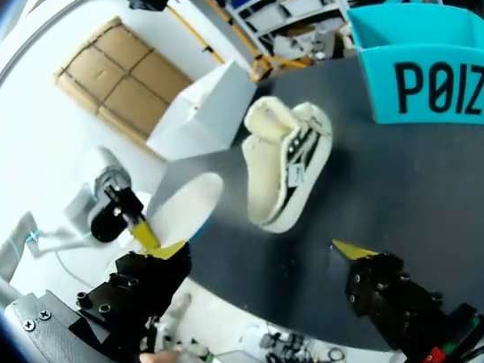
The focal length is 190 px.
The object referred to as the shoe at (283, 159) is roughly 0.199 m long.
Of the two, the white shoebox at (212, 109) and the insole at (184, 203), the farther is the white shoebox.
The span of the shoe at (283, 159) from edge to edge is 0.133 m.
